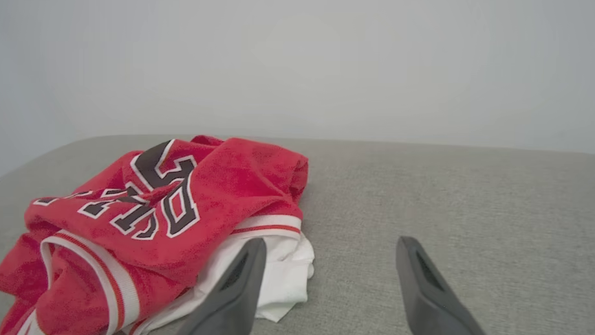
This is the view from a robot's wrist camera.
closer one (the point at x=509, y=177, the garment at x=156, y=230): garment at x=156, y=230
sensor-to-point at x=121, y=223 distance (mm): 212
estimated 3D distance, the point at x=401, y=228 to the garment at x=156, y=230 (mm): 183
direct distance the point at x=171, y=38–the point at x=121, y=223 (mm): 528
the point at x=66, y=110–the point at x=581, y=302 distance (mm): 1035
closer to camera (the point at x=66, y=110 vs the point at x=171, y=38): point at x=171, y=38
